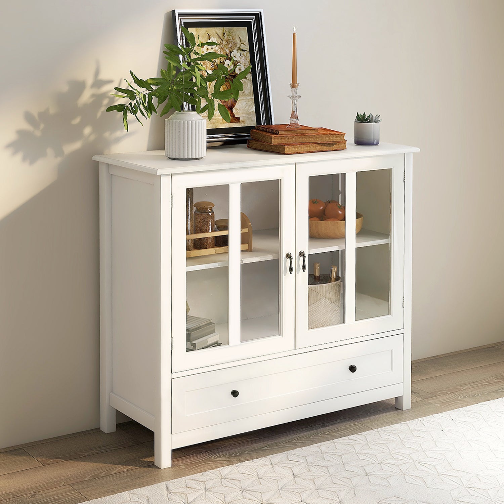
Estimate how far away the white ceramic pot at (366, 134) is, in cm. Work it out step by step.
Opposite edges: (354, 133), (379, 133)
True span ≈ 10.0 cm
Span in pixels = 379 − 354 = 25 px
Focal length ≈ 740 px
Distance from the camera = focal length × true span / span in pixels = 740 × 10.0 / 25 = 296.0 cm
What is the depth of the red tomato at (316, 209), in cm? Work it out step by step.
Opposite edges: (317, 198), (317, 217)
True span ≈ 6.8 cm
Span in pixels = 217 − 198 = 19 px
Distance from the camera = focal length × true span / span in pixels = 740 × 6.8 / 19 = 264.8 cm
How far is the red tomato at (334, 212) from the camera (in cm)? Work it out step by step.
Opposite edges: (324, 210), (344, 210)
True span ≈ 7.4 cm
Span in pixels = 344 − 324 = 20 px
Distance from the camera = focal length × true span / span in pixels = 740 × 7.4 / 20 = 273.8 cm
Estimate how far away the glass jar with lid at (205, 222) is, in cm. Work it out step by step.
Opposite edges: (203, 201), (203, 249)
True span ≈ 15.8 cm
Span in pixels = 249 − 201 = 48 px
Distance from the camera = focal length × true span / span in pixels = 740 × 15.8 / 48 = 243.6 cm
